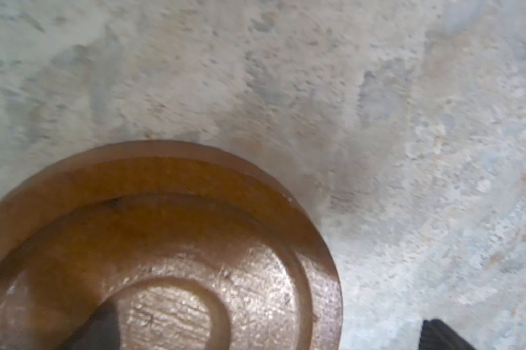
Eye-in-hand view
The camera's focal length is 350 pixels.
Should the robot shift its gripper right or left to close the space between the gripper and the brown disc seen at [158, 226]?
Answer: Left
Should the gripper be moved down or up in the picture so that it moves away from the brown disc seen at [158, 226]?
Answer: Down
